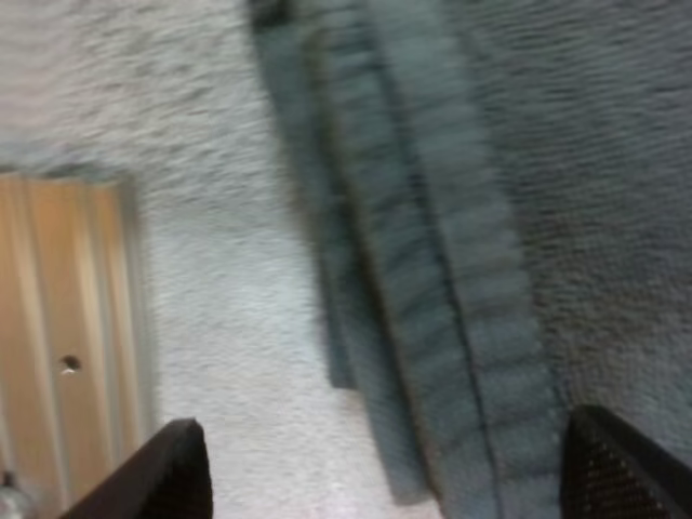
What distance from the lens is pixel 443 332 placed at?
14.1 cm

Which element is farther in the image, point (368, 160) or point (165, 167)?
point (165, 167)

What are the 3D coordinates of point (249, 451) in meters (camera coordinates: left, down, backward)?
(0.040, 0.065, -0.239)

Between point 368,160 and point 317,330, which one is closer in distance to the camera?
point 368,160

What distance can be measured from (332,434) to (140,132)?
11.9 centimetres

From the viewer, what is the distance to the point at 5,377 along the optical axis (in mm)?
227

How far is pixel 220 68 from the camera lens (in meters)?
0.18

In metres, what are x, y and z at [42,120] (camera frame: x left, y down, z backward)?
(0.092, -0.044, -0.192)

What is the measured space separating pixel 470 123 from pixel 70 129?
12.4 centimetres

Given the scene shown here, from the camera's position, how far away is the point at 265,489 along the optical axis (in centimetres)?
24.6

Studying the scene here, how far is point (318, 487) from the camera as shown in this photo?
24.3 cm

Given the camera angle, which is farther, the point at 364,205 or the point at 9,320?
the point at 9,320

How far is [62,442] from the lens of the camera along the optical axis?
0.765ft

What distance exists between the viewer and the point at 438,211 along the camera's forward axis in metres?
0.13

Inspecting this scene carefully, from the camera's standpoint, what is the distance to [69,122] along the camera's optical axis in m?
0.19

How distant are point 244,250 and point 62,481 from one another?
4.60 inches
